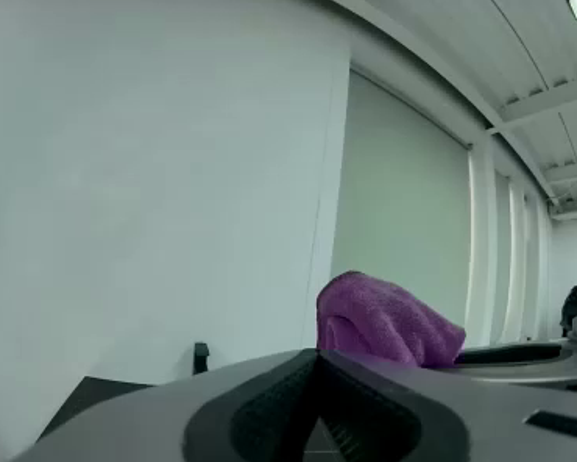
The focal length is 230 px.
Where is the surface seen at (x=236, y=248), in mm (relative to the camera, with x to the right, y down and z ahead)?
(-195, 66, 872)

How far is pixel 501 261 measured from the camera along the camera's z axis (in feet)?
6.717

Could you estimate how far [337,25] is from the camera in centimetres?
118.0

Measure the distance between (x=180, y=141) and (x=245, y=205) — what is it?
1.136ft

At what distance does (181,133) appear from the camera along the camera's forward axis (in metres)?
0.829

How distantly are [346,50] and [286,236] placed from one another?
1.178 m

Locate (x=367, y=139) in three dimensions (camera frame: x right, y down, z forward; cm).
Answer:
(49.8, -59.6, 141.0)

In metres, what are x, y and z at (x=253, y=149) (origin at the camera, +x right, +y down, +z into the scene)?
(-0.145, -0.331, 0.929)

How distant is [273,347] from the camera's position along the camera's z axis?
88.4 cm

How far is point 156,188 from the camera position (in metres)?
0.787

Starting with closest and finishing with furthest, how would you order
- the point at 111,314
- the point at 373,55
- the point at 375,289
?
1. the point at 375,289
2. the point at 111,314
3. the point at 373,55

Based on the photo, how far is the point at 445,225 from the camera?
5.493 ft

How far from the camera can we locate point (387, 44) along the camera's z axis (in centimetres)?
135.7

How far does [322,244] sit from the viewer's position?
1.005 m

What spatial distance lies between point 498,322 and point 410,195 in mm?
1991

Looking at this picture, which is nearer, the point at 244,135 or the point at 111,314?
the point at 111,314

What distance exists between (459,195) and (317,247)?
169.4 cm

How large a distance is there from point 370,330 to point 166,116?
0.995m

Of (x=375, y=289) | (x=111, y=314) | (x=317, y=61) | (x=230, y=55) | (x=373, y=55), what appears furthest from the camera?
(x=373, y=55)

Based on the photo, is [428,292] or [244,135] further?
[428,292]

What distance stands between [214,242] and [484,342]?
7.576 ft

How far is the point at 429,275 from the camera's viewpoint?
1536mm

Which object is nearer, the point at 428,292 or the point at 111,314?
the point at 111,314
